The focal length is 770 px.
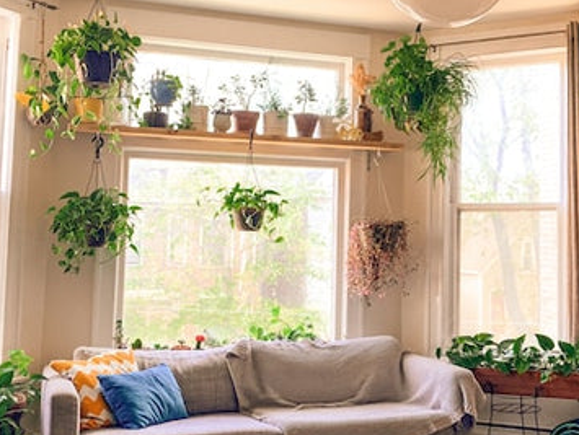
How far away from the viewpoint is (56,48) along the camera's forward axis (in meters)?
3.81

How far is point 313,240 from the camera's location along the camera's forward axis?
15.4ft

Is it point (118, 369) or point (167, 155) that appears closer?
point (118, 369)

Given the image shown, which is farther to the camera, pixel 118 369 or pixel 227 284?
pixel 227 284

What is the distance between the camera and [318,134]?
14.8 ft

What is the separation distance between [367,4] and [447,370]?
6.71ft

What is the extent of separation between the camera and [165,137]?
4.36 metres

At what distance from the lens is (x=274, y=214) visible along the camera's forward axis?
172 inches

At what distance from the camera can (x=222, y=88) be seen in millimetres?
4560

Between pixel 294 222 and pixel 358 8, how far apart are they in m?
1.30

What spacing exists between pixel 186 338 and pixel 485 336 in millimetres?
1682

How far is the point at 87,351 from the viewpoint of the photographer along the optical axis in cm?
397

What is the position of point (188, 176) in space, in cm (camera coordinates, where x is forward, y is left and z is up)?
(453, 58, 24)

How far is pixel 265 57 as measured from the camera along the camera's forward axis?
4674mm

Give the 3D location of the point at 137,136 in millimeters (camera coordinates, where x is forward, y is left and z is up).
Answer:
(4337, 830, 449)

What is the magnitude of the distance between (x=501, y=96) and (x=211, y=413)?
246 centimetres

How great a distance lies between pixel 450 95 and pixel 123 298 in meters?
2.14

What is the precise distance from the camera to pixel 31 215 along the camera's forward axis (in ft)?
13.8

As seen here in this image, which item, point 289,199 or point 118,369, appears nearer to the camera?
point 118,369

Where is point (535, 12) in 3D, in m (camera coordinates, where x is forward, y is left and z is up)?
(4.34, -1.41, 1.18)

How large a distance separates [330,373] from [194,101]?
170 cm
